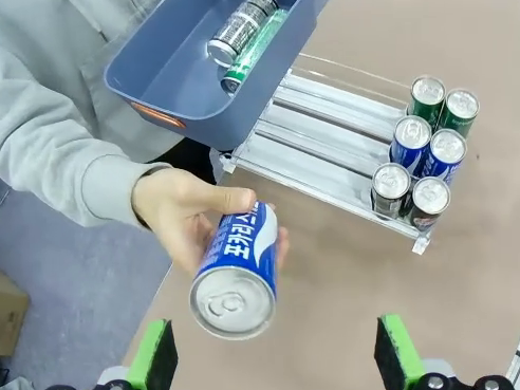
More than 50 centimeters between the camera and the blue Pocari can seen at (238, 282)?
No.
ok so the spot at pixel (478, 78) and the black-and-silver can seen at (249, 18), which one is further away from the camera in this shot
The spot at pixel (478, 78).
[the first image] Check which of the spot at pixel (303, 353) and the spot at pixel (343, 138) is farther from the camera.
The spot at pixel (343, 138).
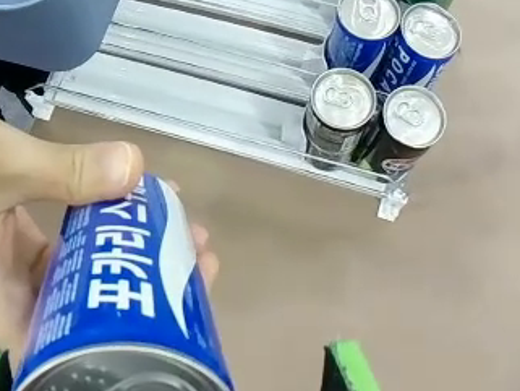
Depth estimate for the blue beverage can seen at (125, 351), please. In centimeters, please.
12.1 centimeters.
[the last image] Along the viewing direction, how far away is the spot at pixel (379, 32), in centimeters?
44.8 centimeters.
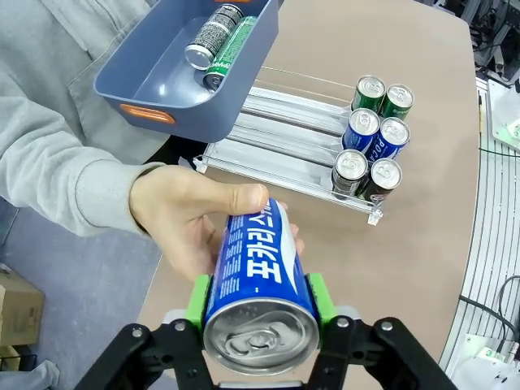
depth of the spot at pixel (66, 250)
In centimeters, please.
153.9 centimeters.
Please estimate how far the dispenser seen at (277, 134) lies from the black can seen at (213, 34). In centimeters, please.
27.2 centimeters.
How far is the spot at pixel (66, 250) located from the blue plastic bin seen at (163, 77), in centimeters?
163.4 centimeters.
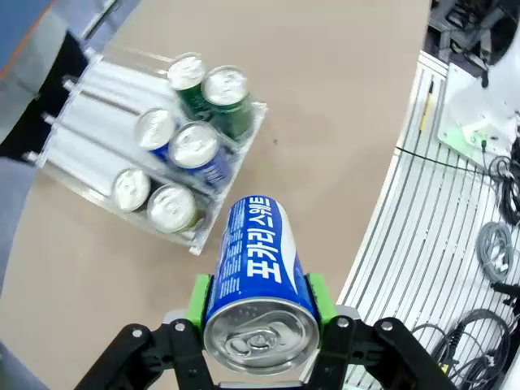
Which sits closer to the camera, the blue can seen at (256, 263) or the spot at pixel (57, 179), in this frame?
The blue can seen at (256, 263).
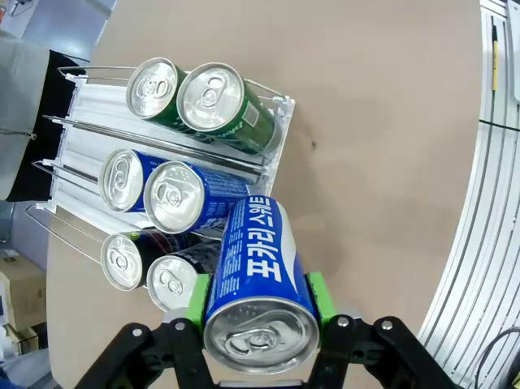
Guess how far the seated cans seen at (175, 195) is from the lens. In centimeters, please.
20.2 centimeters.
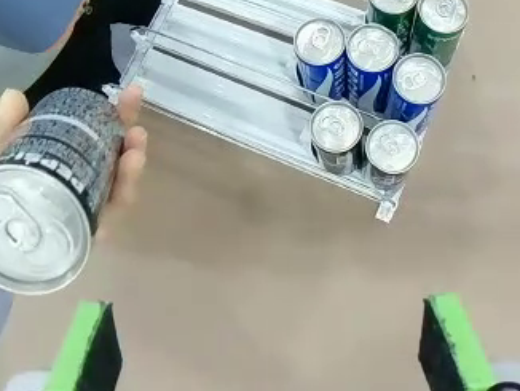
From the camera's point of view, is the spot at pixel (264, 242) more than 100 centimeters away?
No.
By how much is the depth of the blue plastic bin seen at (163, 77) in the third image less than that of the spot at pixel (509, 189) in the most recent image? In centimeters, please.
21.3 centimeters.
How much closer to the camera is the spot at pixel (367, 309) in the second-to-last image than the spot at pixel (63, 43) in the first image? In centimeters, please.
15.0 centimeters.
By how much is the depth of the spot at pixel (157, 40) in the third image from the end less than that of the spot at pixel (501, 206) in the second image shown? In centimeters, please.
8.2 centimeters.
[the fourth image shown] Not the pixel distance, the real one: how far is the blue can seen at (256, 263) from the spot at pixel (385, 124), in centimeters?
41.7 centimeters.
